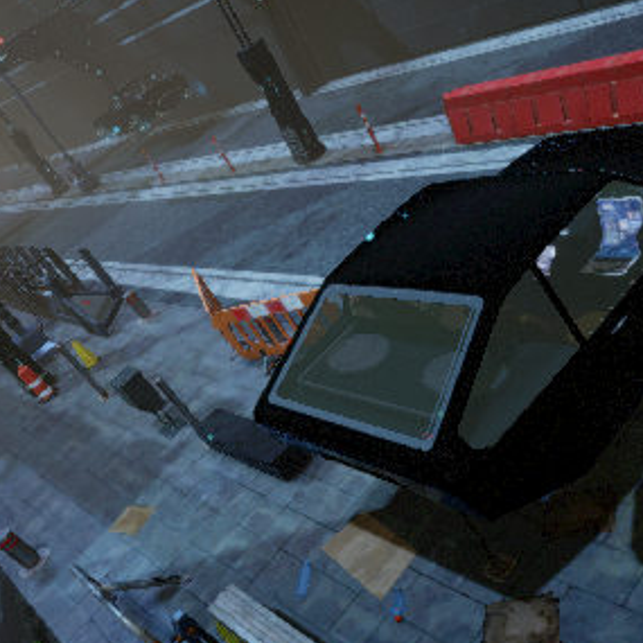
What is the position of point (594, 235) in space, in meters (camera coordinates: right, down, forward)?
(1.93, -0.58, 5.08)

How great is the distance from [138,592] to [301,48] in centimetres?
1808

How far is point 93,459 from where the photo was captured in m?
10.7

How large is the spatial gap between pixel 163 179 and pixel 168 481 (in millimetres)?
15945

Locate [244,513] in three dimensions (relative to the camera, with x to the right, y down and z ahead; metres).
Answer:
(-0.81, 2.08, 7.66)

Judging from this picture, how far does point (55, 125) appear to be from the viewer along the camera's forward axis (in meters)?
41.5

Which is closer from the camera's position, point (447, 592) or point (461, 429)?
point (461, 429)

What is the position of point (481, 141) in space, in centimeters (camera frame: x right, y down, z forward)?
(276, -294, 1272)

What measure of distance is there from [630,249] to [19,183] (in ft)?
134

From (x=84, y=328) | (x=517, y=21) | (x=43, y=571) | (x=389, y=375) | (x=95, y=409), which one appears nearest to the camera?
(x=389, y=375)

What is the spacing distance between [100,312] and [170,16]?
15123mm

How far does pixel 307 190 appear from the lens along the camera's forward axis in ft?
51.3

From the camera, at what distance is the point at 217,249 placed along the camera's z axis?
15.6m

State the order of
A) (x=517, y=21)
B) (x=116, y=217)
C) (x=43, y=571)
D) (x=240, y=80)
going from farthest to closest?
(x=240, y=80), (x=116, y=217), (x=517, y=21), (x=43, y=571)

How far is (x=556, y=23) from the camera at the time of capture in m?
16.1

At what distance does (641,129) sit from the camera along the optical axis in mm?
5910

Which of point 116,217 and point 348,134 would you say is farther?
point 116,217

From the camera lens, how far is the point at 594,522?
514 cm

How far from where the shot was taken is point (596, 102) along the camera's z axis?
10.7 meters

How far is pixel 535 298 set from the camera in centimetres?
527

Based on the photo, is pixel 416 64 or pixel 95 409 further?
pixel 416 64

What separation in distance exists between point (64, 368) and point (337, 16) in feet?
40.5

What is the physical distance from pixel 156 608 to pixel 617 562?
461 centimetres
